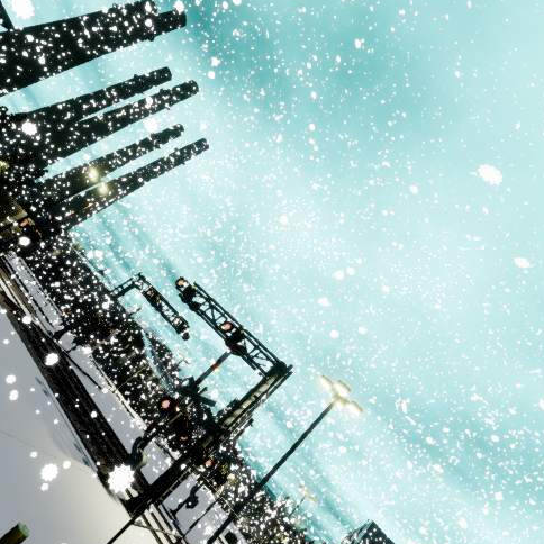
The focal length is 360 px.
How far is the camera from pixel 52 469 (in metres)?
2.95

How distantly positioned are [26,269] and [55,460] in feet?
199

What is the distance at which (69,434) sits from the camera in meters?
15.5

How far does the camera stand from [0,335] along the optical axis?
655 inches

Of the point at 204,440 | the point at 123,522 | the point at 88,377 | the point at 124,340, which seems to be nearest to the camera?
the point at 123,522

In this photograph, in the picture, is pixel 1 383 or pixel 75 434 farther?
pixel 75 434

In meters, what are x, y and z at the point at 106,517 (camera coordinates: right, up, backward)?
(-5.35, -7.87, -11.59)

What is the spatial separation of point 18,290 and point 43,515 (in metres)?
27.8

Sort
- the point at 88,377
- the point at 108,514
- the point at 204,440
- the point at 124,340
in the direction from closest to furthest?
the point at 108,514
the point at 204,440
the point at 88,377
the point at 124,340

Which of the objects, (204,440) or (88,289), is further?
(88,289)

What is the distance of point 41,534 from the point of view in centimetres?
743

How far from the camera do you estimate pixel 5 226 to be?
2561cm

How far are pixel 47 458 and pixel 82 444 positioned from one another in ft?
21.4

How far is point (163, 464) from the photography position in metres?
41.7

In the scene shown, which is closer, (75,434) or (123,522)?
(123,522)

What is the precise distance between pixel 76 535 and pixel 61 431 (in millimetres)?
7147

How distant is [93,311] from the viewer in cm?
3159

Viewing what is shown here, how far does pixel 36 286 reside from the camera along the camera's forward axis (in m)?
56.7

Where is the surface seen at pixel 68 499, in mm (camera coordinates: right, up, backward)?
(-5604, -6219, -9866)

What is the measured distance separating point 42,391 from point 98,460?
13.3 feet

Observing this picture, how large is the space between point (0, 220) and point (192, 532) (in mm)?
26732

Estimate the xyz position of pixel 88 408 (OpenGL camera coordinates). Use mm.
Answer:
(-11831, -8732, -23049)

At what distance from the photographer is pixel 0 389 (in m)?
11.9
